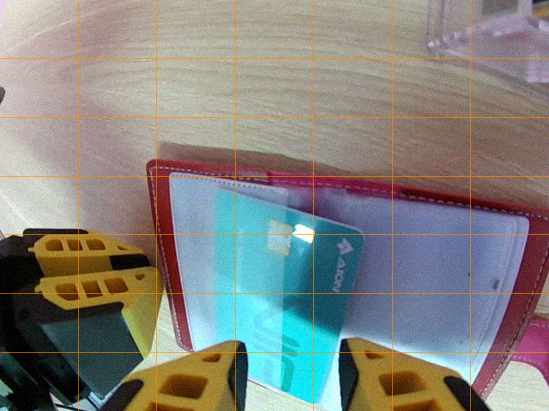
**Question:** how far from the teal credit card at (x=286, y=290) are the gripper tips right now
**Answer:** ~0.023 m

